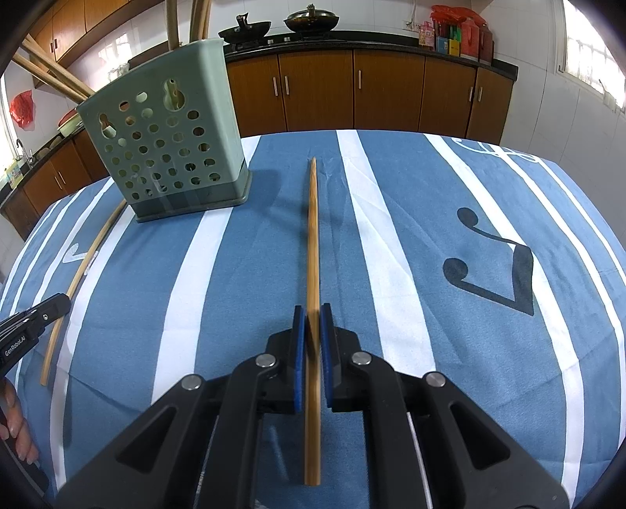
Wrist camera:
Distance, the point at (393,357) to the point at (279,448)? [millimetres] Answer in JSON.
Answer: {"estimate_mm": 74}
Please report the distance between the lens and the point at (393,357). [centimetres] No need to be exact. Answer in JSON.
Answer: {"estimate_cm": 11}
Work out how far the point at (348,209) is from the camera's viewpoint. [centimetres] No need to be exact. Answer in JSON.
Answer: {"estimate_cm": 19}
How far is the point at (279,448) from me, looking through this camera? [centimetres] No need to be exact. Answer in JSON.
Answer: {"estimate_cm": 9}
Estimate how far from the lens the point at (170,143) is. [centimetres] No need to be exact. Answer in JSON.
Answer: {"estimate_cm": 15}
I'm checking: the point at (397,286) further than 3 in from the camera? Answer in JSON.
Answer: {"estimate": true}
